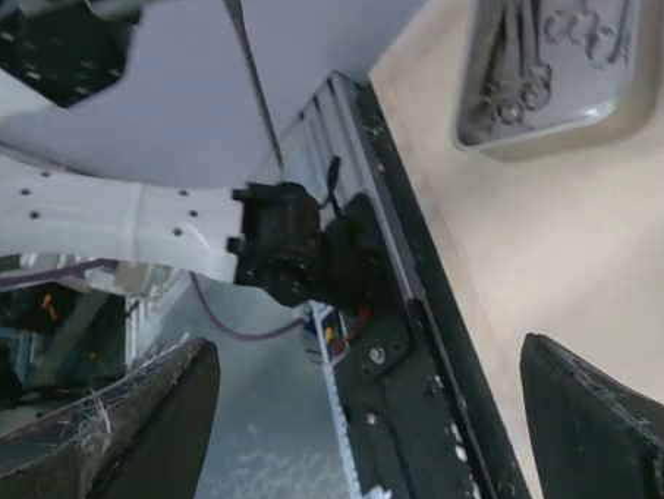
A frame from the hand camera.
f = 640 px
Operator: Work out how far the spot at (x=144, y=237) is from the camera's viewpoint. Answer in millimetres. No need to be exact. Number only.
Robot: 503
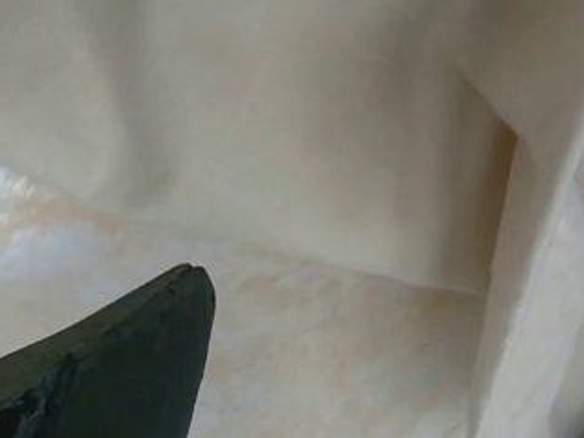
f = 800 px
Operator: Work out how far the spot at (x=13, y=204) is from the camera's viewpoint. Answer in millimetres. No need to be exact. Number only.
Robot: 254
